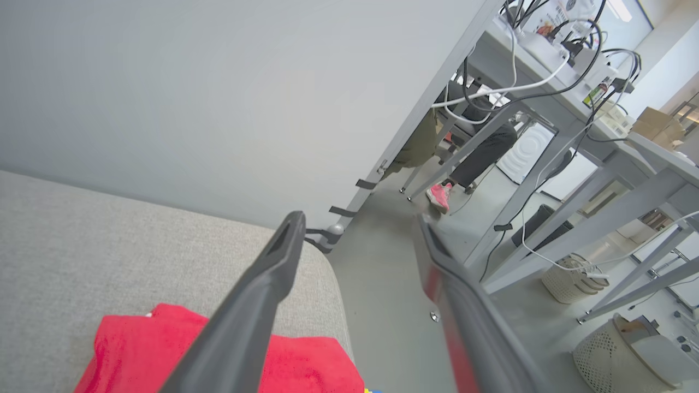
Of the point at column 257, row 162 and the garment near column 137, row 350, which one is farther from the camera?
the point at column 257, row 162
Given the point at column 472, row 323 and the point at column 276, row 87, return the one closer to the camera.
the point at column 472, row 323
is the point at column 66, row 377 behind the point at column 179, row 42 depth-wise
no
From the viewpoint of this shot, is the point at column 105, row 313 under 48 cm away?
yes
The point at column 149, row 361 is how far from the camera?
19.1 cm
distance the garment near column 137, row 350 and the point at column 105, row 313
6.3 cm
